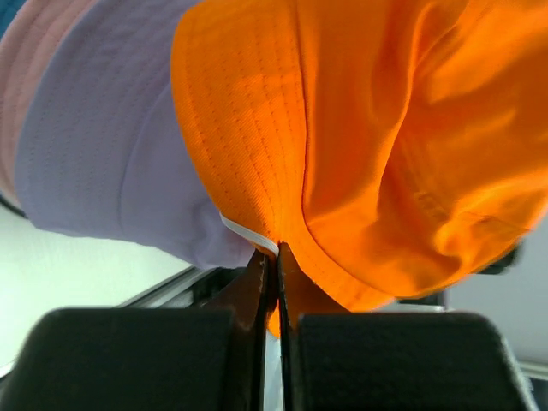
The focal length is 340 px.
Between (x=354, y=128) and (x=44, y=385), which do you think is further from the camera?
(x=354, y=128)

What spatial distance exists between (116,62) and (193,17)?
0.304ft

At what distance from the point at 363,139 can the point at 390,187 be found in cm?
4.8

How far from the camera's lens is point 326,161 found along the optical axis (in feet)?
0.532

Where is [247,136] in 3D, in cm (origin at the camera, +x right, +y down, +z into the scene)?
(-1.1, -2.7, 12.8)

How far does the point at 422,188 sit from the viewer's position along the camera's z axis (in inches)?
7.56

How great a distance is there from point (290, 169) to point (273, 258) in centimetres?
4.0

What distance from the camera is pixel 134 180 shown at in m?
0.213

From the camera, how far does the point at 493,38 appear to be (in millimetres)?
158

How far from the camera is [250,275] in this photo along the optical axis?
0.337 feet

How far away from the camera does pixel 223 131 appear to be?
12.5cm

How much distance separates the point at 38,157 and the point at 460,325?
0.785 feet

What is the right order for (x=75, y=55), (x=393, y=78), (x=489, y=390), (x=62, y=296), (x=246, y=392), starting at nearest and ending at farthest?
(x=489, y=390)
(x=246, y=392)
(x=393, y=78)
(x=75, y=55)
(x=62, y=296)

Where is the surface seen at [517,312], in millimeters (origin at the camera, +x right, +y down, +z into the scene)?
(546, 236, 751)

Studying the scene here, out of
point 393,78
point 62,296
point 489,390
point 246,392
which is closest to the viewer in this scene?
point 489,390

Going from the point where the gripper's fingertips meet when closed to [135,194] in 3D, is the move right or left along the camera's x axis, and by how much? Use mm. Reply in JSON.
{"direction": "left", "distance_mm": 90}

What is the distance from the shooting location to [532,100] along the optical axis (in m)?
0.170

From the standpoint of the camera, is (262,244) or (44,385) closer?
(44,385)

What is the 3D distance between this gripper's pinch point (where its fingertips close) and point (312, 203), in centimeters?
3.3

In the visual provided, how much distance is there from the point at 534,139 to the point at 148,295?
0.437 meters

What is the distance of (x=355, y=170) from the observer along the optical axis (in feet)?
0.533

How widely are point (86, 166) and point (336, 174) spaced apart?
0.510ft

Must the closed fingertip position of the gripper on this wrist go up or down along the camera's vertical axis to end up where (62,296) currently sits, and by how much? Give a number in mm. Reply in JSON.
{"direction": "down", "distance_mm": 71}

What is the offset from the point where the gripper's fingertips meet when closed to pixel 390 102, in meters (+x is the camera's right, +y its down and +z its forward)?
(0.054, -0.066, 0.003)

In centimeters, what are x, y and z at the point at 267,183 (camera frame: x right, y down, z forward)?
(-0.4, -1.0, 13.1)

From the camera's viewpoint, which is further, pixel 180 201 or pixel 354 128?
pixel 180 201

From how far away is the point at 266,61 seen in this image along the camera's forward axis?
0.132 meters
